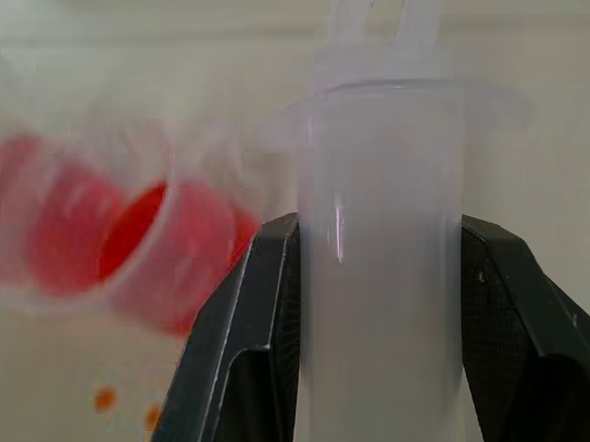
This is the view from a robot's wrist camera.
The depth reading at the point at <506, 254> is 0.070 m.
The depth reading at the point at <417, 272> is 0.077 m.
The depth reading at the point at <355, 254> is 0.079 m.
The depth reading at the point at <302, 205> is 0.088 m.
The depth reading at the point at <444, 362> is 0.079 m.
